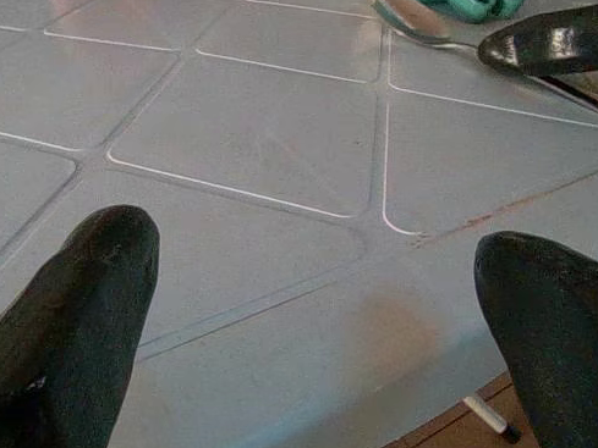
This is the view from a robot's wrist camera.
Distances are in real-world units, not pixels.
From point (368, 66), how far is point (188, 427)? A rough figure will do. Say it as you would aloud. Nine inches
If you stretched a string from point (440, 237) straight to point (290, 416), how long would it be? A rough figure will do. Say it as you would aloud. Three inches
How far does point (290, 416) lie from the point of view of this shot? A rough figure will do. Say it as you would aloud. Five inches
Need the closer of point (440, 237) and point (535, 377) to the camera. Point (535, 377)
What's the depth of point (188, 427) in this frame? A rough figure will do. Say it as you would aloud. Four inches
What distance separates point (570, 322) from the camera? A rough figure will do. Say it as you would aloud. Three inches
